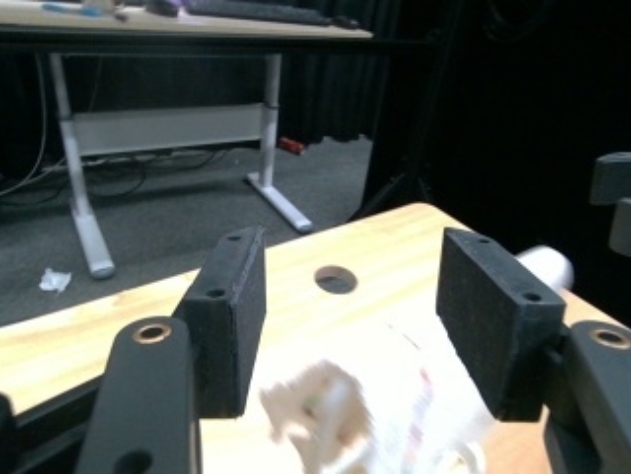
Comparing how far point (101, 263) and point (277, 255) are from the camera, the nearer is point (277, 255).
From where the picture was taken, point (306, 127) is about 2380 millimetres away.
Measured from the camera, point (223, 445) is 316 millimetres away.
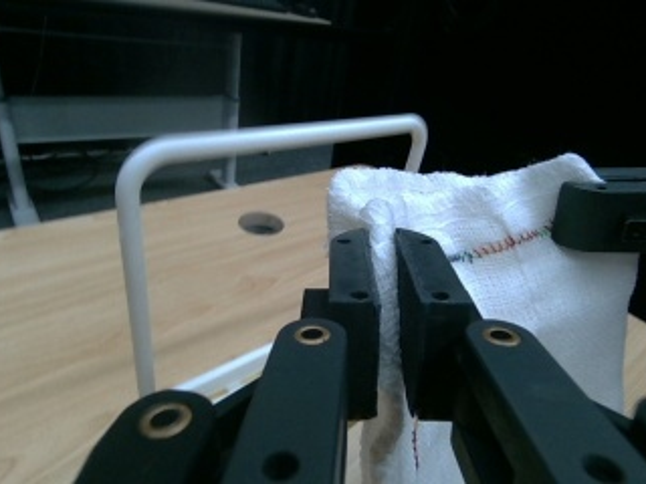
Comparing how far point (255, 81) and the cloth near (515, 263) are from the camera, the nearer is the cloth near (515, 263).
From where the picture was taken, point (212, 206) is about 499 millimetres away.
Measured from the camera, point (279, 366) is 63 millimetres away.
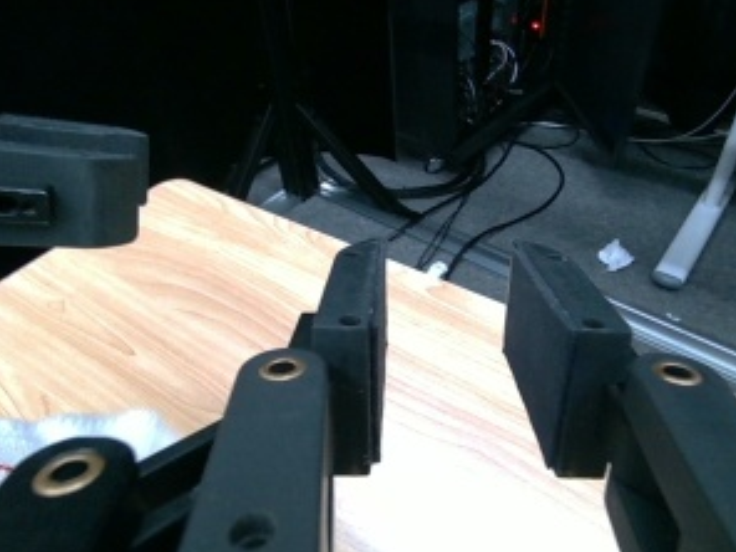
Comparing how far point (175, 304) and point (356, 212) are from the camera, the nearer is point (175, 304).
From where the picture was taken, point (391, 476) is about 313 millimetres away.
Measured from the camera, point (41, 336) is 435 millimetres away.
